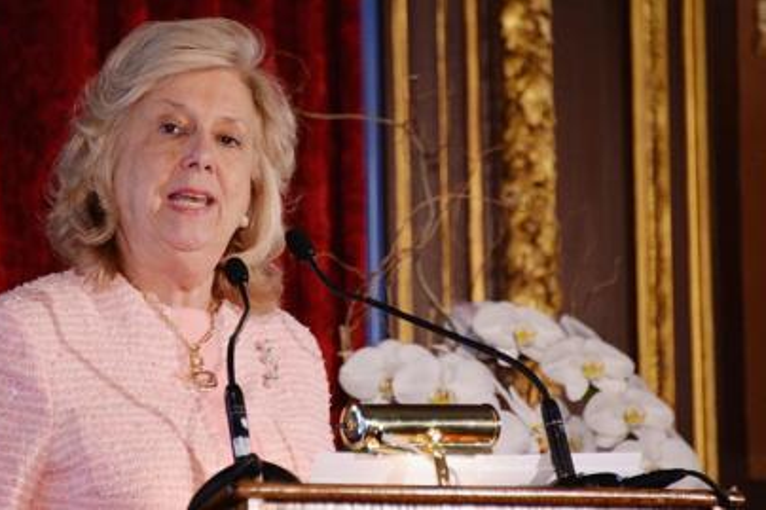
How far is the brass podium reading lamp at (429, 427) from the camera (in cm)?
512.2
